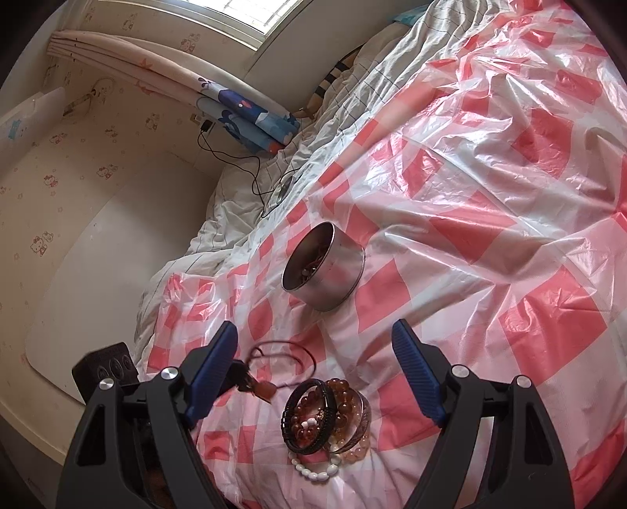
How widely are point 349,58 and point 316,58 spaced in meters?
0.15

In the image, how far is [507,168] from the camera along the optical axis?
0.464 feet

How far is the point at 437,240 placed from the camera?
0.18 m

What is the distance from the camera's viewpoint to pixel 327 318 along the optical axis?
0.26 metres

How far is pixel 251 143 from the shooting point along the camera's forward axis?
3.023 feet

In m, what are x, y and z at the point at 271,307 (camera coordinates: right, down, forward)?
(-0.073, 0.075, 0.393)

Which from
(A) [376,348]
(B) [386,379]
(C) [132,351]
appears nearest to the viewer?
(B) [386,379]

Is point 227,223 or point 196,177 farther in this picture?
point 196,177

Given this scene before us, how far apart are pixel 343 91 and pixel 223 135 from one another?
2.223 feet

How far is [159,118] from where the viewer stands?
0.99 meters

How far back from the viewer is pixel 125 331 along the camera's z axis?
25.64 inches

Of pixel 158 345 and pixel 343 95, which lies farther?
pixel 343 95

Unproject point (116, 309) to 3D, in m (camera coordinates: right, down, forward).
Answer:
(-0.743, 0.174, 0.660)

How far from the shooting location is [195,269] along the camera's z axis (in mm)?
636

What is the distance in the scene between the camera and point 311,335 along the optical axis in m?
0.28

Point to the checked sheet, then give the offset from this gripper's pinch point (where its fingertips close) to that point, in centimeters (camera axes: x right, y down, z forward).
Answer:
(490, 235), offset (12.6, -5.6, 1.2)

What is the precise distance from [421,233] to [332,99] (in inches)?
31.76

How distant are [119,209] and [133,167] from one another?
0.30 metres
